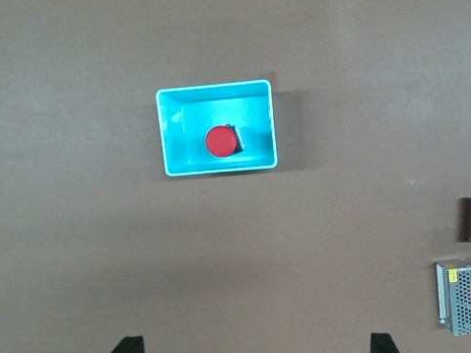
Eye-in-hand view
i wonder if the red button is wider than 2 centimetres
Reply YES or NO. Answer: YES
